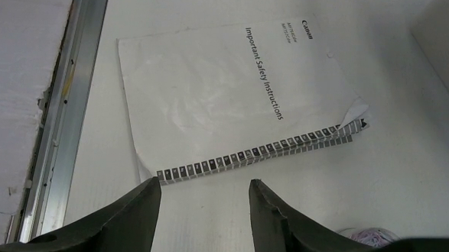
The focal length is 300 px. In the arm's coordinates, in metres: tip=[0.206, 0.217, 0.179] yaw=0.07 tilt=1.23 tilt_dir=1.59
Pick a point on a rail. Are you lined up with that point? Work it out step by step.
Rail: at (71, 103)
Spot straight below the gripper: (185, 222)
Offset right in the picture ≈ -0.133 m
Offset up in the picture ≈ 0.127 m
Picture right, in the arm's axes = (cos(yaw), sin(yaw)) = (cos(0.07), sin(0.07)) = (0.998, 0.070)
Picture up, in the arm's axes = (-sin(yaw), cos(yaw)) = (-0.070, 0.998)
Move = offset right × picture right + offset up × picture up = -0.133 × (0.998, 0.070) + 0.127 × (-0.070, 0.998) = (-0.142, 0.117) m
Goal = tip + move = (0.206, 0.217) + (-0.142, 0.117) = (0.064, 0.334) m
Distance to move = √((-0.142)² + 0.117²) = 0.184 m
Lined up (within 0.02 m)? 0.184 ≥ 0.02, so no
